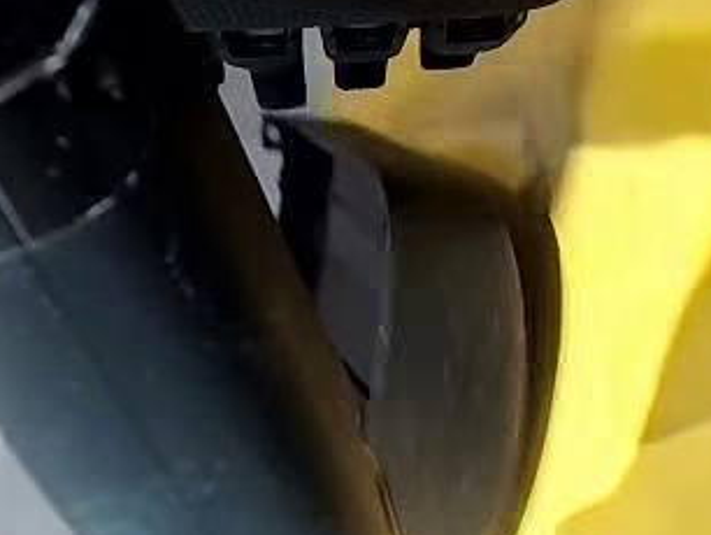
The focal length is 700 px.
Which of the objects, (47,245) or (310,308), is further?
(310,308)

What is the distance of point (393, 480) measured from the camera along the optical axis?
15.5 cm

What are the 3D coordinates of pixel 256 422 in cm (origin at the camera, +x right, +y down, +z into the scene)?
(-0.9, 1.4, 6.5)

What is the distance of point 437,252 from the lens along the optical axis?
0.16 meters

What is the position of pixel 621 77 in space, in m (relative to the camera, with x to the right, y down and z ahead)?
(0.053, -0.038, 0.147)

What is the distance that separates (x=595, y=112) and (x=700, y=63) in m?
0.03

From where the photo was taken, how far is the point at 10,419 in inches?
2.40

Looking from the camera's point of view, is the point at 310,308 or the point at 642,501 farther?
the point at 642,501

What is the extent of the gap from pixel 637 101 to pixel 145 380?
117 mm

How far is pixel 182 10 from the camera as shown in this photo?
7.9 cm

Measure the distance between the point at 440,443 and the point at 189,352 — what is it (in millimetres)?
109

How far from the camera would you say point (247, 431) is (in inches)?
2.56

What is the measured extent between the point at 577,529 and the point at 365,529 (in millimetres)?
83

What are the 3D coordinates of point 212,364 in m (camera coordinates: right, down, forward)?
(-0.013, 0.008, 0.061)

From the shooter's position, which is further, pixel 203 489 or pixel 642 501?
pixel 642 501

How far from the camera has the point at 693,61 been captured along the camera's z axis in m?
0.13

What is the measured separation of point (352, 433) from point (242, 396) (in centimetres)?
1.9

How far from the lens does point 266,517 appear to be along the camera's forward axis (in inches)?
2.73

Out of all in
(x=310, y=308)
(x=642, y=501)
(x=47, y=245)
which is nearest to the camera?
(x=47, y=245)

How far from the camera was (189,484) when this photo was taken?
65 millimetres

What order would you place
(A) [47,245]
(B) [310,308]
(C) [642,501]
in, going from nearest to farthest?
(A) [47,245] → (B) [310,308] → (C) [642,501]

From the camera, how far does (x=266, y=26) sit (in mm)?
85
